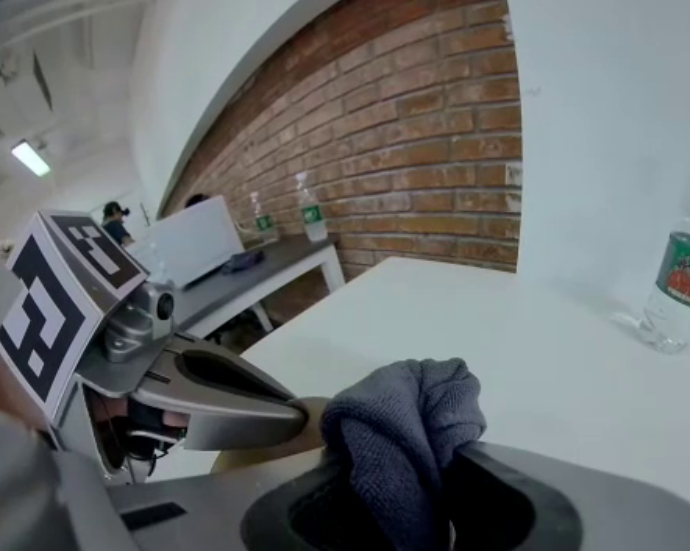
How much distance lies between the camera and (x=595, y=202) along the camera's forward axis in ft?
0.60

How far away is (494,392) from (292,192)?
37.51 inches

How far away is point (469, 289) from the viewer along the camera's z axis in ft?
0.97

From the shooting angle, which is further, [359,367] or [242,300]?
[242,300]

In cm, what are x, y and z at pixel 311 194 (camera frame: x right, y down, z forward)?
(-11.4, -26.5, 79.3)

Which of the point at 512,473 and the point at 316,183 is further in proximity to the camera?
the point at 316,183

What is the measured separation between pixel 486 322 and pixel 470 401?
0.575 ft

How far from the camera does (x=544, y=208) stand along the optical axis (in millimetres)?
239

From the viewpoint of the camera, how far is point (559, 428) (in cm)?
9.7

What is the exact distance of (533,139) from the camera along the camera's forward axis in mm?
222

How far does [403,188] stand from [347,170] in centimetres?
19.8

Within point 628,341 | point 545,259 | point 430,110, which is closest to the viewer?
point 628,341

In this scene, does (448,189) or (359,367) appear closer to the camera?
(359,367)

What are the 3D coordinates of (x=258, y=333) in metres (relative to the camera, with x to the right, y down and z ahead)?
(-0.775, 0.481, 2.061)

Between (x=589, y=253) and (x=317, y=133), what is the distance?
76.8 centimetres

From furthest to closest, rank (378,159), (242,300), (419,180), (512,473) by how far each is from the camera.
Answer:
(242,300) → (378,159) → (419,180) → (512,473)

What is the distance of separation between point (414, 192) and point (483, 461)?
1.972ft

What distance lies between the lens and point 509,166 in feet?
1.27

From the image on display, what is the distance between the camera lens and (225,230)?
3.017ft

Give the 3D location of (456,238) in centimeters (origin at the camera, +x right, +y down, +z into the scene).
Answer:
(26.8, -10.1, 53.8)

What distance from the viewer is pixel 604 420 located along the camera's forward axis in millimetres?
81

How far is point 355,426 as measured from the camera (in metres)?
0.08

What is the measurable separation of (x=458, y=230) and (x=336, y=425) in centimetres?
55.0
